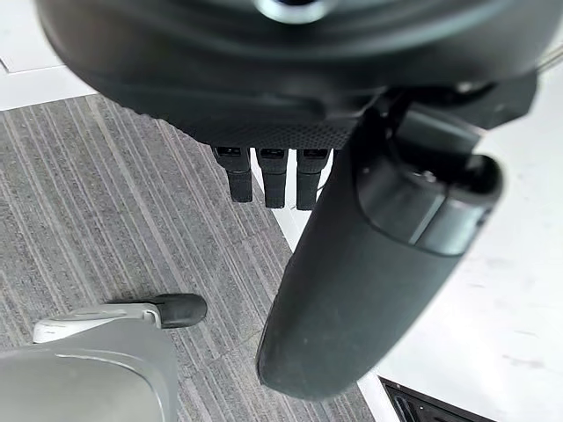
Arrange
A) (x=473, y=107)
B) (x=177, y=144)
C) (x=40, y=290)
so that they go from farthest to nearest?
(x=177, y=144) > (x=40, y=290) > (x=473, y=107)

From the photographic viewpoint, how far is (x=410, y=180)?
0.139ft

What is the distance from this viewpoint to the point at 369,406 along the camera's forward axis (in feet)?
2.278

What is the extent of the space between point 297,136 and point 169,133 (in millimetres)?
681

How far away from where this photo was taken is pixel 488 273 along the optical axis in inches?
11.42

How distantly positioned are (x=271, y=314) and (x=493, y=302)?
0.334 m

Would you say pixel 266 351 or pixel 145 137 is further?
pixel 145 137

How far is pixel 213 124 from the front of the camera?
0.075 meters

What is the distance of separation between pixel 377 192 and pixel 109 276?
0.656 m

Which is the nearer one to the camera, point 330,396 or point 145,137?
point 330,396

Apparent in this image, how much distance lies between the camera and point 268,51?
4.0cm

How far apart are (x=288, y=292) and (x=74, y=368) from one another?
6.68 inches

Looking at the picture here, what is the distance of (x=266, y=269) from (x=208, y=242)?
0.157 metres

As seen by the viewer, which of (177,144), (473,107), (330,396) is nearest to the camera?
(473,107)

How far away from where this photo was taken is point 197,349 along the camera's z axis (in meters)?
0.568

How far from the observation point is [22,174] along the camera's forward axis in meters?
0.531

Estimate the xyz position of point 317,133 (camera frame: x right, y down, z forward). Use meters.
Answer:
(0.007, -0.027, 0.079)

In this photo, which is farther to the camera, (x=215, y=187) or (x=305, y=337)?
(x=215, y=187)

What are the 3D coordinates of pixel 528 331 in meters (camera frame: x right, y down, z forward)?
(0.250, 0.116, 0.278)

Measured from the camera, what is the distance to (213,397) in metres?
0.564

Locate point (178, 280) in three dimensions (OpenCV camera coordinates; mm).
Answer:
(-261, 127, 590)

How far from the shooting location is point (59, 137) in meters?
0.568

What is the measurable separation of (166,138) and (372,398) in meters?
0.833
